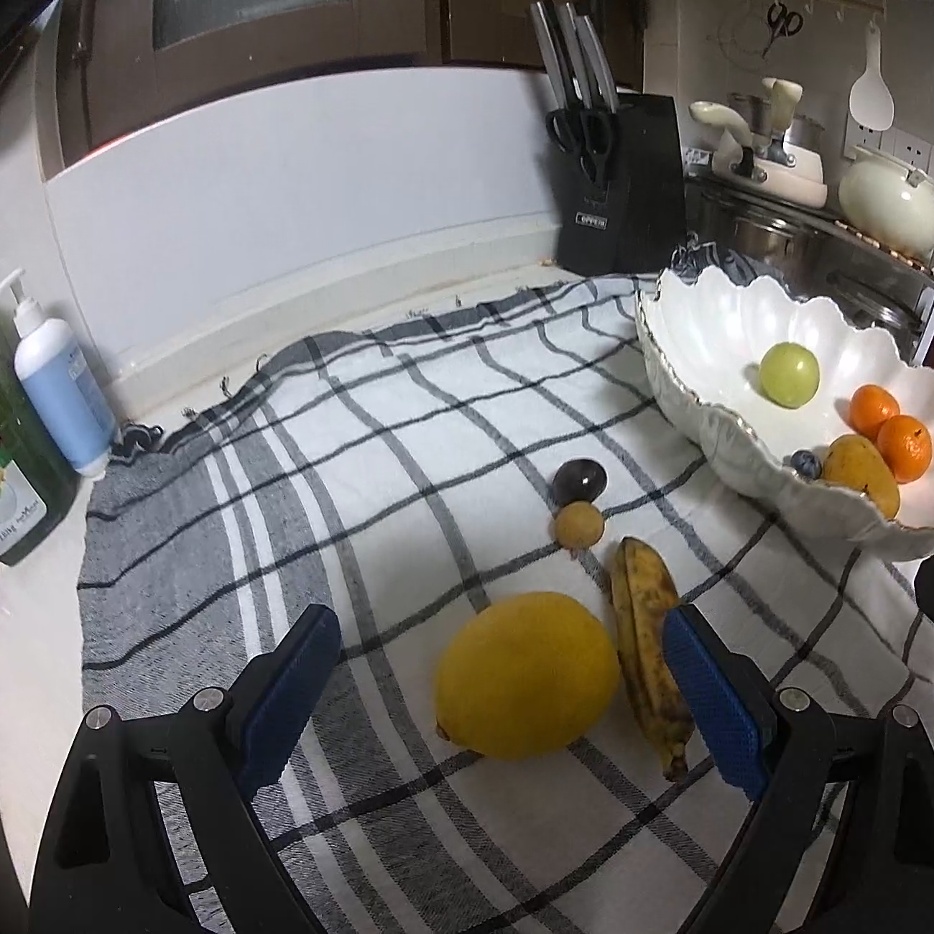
If the true camera distance of the dark round fruit at pixel (579,481) were mistakenly recorded as the distance of the black knife block at pixel (631,225), would the recorded value for the black knife block at pixel (631,225) be too low or too high? too low
Would a stick that only spans the distance from the camera to the black knife block at pixel (631,225) be long enough to touch the small tan round fruit at pixel (579,526) from the camera? yes
Suppose a robot must pull the black knife block at pixel (631,225), not push it, so it ends up further off-centre in the image. Which side of the black knife block at pixel (631,225) should the gripper hold, left or right? right
